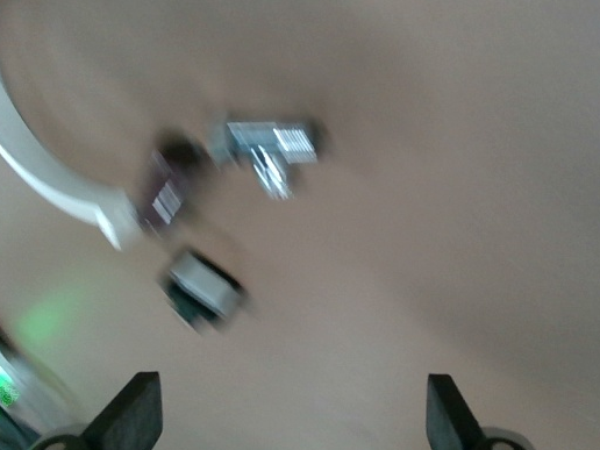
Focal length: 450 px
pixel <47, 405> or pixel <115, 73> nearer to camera pixel <115, 73>
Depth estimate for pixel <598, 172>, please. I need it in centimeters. approximately 19.7 centimeters
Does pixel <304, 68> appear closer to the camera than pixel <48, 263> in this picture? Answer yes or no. yes
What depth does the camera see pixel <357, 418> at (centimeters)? approximately 36.7 centimeters
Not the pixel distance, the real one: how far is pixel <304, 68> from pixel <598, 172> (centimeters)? approximately 14.6 centimeters
